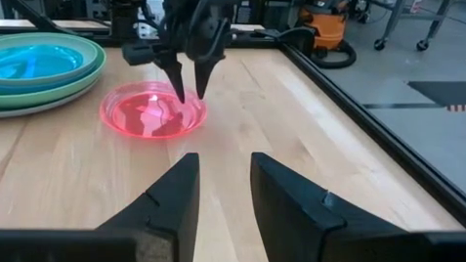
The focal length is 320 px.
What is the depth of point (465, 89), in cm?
273.5
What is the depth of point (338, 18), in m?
3.040
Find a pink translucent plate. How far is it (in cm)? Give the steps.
Location: (145, 112)
Endpoints: (100, 109), (205, 109)
Size in the image = 205 - 100 = 105 px
Physical size: about 15.8 cm
Distance = focal length * physical size / size in the image = 320 * 15.8 / 105 = 48.2 cm
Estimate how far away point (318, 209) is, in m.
0.066
